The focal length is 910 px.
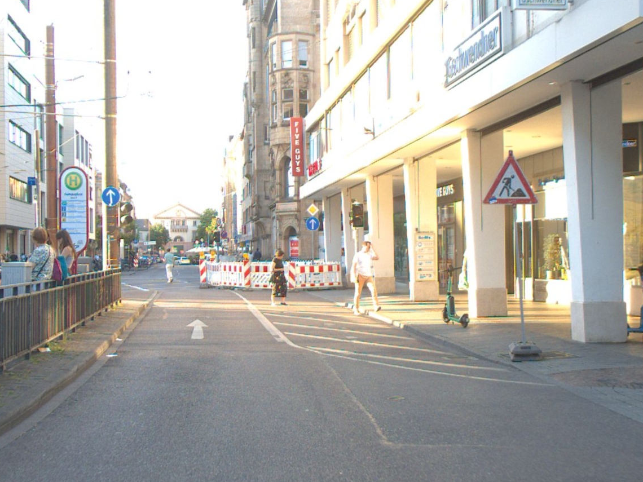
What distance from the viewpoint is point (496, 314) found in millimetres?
21393

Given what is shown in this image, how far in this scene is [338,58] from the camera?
42302 mm

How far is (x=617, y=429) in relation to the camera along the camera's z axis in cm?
827

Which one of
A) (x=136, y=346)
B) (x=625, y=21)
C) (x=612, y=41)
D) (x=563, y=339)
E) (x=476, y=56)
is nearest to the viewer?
(x=625, y=21)

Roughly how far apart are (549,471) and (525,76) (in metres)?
9.68

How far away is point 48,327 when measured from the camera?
12.9 meters

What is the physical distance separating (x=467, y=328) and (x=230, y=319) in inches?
236

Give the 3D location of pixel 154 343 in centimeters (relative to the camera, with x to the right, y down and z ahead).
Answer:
(-292, 170, 1577)

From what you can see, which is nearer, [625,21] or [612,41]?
[625,21]

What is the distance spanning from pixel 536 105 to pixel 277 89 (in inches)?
2036

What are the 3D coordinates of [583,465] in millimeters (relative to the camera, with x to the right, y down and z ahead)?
(1951, 1598, 6870)

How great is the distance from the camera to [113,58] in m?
29.4

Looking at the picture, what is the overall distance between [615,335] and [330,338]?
17.2 feet

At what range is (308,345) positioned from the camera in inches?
634

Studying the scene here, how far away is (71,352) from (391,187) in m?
27.9

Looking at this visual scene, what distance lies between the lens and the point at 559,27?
547 inches

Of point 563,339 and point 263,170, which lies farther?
point 263,170

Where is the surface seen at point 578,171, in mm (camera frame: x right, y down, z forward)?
(4323, -1115, 15548)

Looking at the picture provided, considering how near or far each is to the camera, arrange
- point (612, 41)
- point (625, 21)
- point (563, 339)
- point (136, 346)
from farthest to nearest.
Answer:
point (563, 339)
point (136, 346)
point (612, 41)
point (625, 21)

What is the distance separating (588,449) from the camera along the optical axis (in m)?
7.43

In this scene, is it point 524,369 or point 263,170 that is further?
point 263,170

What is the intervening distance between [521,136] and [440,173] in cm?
1008

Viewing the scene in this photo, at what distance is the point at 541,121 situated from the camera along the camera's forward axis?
20.3 meters
